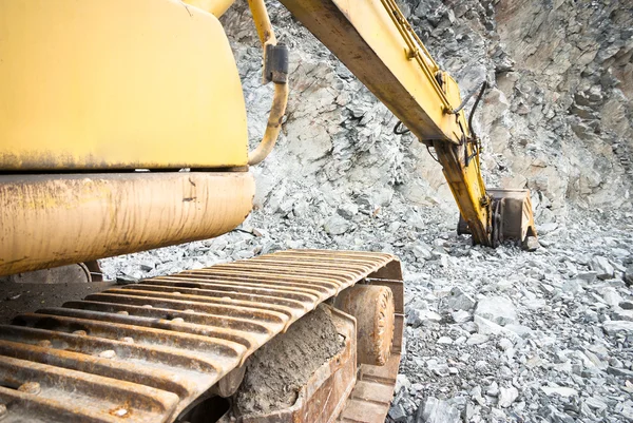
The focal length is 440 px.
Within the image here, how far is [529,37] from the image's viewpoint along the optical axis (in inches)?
526

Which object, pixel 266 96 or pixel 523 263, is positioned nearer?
pixel 523 263

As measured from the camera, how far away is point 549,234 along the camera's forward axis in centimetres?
828

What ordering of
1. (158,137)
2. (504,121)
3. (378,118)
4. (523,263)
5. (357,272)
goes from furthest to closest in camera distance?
(504,121), (378,118), (523,263), (357,272), (158,137)

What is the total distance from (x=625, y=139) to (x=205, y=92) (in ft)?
56.0

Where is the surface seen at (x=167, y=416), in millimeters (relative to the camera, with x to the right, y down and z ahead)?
(-269, 368, 800)

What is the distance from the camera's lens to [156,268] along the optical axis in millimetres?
5504

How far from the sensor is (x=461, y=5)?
36.8 feet

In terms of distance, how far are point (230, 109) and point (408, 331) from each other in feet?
8.20

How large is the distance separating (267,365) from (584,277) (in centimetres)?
440

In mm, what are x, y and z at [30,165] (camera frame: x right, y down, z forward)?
(-579, -94, 898)

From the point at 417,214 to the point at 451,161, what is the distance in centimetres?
427

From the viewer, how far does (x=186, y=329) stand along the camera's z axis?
1218 millimetres

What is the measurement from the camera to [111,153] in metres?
1.04

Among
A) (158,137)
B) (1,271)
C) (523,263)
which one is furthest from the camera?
(523,263)

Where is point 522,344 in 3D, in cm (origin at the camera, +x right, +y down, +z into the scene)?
(145, 93, 312)

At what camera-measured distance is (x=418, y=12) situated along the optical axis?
10562 mm

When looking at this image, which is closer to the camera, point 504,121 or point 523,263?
point 523,263

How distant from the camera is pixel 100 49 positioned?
3.40 feet

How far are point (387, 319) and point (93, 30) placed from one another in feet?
5.82

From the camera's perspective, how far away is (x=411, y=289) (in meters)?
4.43

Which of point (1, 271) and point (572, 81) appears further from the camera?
point (572, 81)

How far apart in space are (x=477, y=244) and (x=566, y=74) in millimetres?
10481
